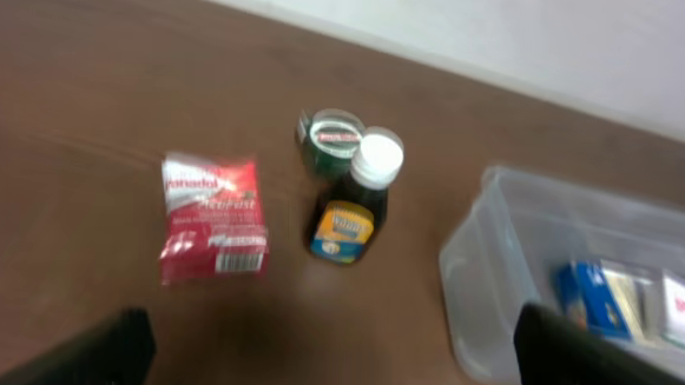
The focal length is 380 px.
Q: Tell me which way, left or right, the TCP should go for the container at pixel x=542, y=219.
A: right
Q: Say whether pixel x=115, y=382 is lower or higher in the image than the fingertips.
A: lower
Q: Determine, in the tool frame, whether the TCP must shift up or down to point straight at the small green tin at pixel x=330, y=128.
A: down
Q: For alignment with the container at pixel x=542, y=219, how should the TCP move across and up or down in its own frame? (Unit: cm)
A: right 17.4 centimeters and down 8.2 centimeters
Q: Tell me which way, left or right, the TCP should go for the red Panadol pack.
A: left
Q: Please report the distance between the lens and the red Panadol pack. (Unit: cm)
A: 24.7 centimeters
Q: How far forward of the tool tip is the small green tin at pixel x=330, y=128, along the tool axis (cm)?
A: 29.5 centimeters
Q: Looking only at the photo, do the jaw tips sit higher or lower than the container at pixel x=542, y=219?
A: lower
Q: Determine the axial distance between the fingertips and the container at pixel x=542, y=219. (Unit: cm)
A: 19.0 centimeters
